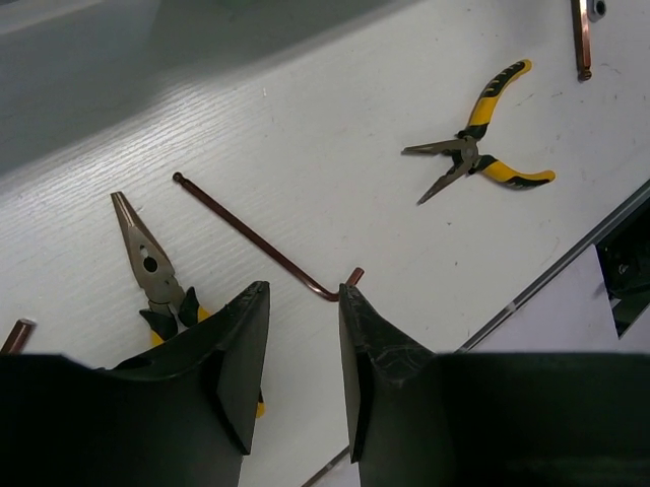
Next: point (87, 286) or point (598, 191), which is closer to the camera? Point (87, 286) is closer to the camera.
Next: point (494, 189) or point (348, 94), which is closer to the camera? Point (348, 94) is closer to the camera.
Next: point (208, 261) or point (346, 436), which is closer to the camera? Point (208, 261) is closer to the camera.
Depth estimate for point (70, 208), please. Roughly 22.1 centimeters.
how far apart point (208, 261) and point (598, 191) It comes to 39.8 centimeters.
